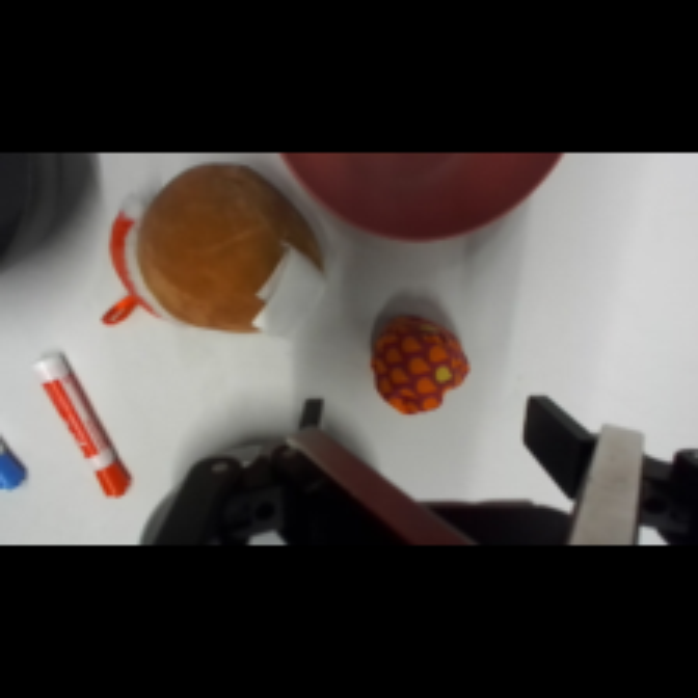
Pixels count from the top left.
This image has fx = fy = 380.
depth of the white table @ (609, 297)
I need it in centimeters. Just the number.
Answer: 27.8
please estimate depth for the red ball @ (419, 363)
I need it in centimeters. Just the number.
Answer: 23.0
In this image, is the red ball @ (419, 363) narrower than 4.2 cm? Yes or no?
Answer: no
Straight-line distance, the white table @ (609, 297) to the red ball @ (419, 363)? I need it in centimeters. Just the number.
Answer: 16.4
